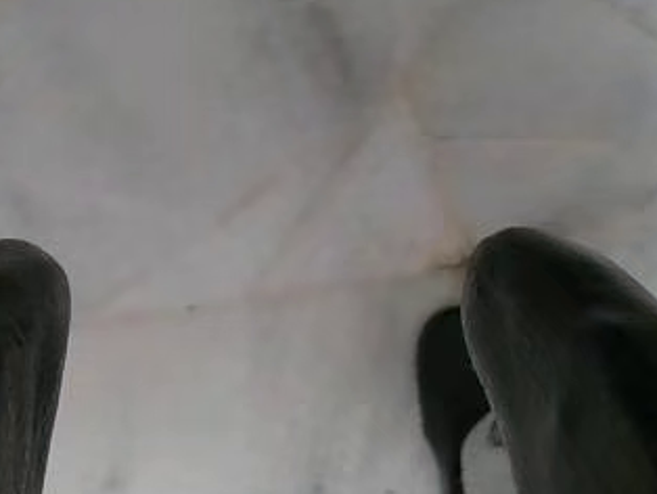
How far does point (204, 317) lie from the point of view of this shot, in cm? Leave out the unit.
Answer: 65.3
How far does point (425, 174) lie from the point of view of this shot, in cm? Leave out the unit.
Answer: 65.3
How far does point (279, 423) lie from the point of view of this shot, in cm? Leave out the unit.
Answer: 65.3
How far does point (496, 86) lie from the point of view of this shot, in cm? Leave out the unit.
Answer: 65.5
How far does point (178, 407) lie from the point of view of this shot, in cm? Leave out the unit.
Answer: 65.4
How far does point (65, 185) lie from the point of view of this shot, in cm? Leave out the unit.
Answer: 65.1
